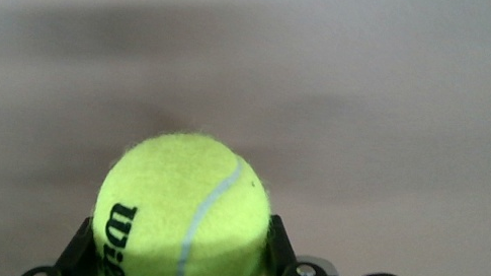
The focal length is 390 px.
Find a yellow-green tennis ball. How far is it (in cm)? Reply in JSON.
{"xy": [180, 222], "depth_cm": 11.6}
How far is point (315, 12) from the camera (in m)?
0.212
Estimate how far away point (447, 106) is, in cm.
22.2
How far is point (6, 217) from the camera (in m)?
0.252
